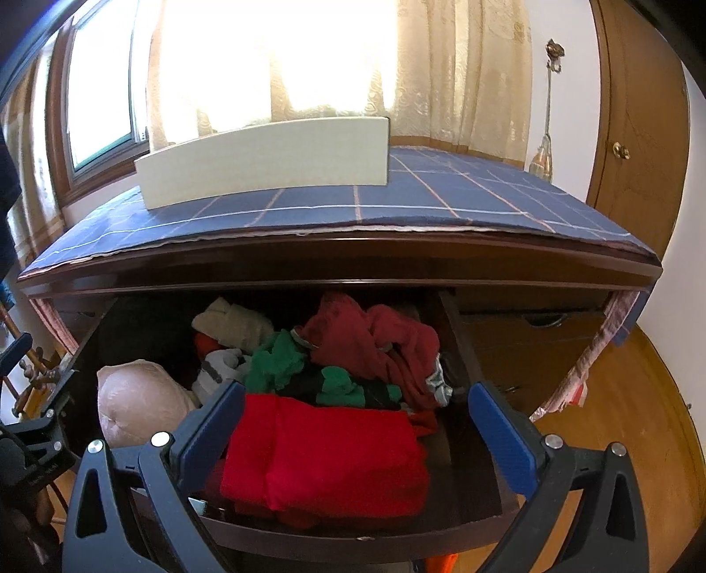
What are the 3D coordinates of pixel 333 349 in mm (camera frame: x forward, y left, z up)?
(222, 19, -39)

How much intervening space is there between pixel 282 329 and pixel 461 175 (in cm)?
35.6

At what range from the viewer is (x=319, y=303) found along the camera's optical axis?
290 millimetres

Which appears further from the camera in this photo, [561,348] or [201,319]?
[561,348]

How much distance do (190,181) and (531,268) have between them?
415mm

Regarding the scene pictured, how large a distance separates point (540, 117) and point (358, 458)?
3.112 feet

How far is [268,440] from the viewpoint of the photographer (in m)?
0.160

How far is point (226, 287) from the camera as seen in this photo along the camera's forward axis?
0.767 ft

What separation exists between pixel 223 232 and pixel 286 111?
1.900 ft

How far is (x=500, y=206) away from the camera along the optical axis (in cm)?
25.7

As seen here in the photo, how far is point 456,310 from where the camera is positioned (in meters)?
0.238

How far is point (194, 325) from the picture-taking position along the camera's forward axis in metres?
0.261

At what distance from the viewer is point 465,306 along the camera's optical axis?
0.283 m

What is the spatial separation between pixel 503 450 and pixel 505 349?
0.969 ft

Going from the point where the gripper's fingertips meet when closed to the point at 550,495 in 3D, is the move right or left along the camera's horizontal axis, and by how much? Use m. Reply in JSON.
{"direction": "right", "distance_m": 0.045}

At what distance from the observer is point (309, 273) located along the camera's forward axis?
0.226 m

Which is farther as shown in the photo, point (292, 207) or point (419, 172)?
point (419, 172)

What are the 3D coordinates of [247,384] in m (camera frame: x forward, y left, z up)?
(0.204, 0.090, -0.067)

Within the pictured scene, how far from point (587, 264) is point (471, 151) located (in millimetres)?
582

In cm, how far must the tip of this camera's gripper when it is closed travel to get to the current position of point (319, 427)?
7.0

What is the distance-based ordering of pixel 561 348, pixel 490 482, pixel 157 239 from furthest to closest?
pixel 561 348, pixel 157 239, pixel 490 482

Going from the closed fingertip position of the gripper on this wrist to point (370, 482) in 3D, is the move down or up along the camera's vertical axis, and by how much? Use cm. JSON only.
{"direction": "down", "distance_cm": 7.8}

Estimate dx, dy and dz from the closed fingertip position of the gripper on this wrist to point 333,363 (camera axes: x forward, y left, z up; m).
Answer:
(0.090, 0.020, -0.013)

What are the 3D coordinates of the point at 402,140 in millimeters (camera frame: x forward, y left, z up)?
(625, -123, 434)

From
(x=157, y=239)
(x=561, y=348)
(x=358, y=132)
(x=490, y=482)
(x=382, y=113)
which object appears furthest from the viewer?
(x=382, y=113)

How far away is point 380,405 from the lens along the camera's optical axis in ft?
0.668
